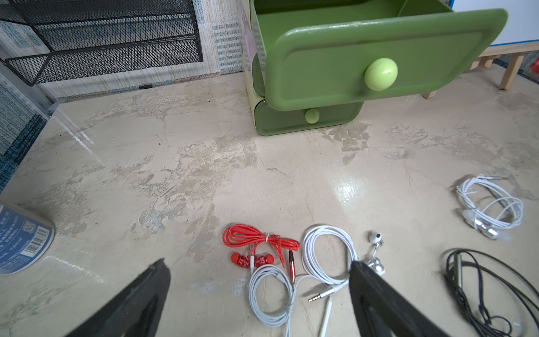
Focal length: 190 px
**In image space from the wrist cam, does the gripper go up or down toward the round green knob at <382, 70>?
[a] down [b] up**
[b] up

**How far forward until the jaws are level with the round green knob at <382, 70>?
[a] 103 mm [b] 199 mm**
[a] 103 mm

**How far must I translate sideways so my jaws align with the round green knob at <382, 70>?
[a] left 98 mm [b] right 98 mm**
[b] right 98 mm

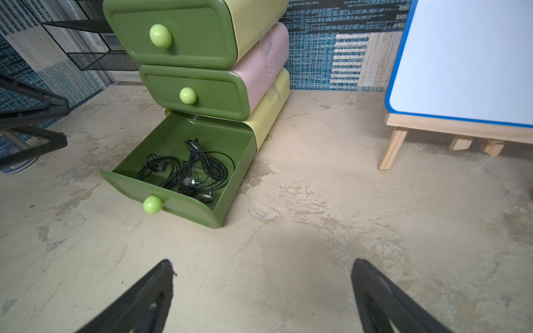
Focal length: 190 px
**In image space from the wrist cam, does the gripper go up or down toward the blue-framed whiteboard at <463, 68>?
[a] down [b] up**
[b] up

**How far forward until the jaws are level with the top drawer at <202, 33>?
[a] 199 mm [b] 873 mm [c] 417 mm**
[a] 199 mm

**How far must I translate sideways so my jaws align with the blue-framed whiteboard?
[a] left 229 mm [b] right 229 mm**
[b] right 229 mm

